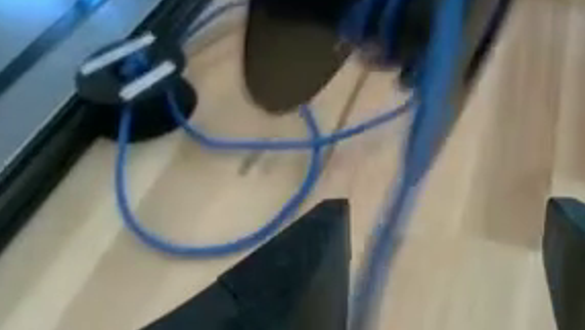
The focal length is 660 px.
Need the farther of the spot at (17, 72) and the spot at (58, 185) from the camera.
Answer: the spot at (17, 72)
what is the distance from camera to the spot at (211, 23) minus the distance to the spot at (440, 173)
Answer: 138 millimetres
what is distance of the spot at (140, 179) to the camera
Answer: 404 millimetres
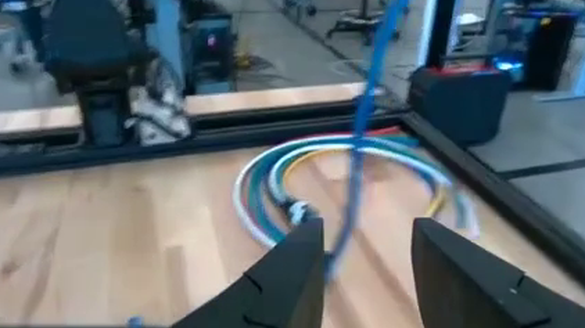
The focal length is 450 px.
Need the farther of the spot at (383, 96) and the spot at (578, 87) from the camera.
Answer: the spot at (578, 87)
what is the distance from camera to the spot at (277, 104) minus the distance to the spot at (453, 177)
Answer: 176 millimetres
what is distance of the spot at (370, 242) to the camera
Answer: 396 millimetres
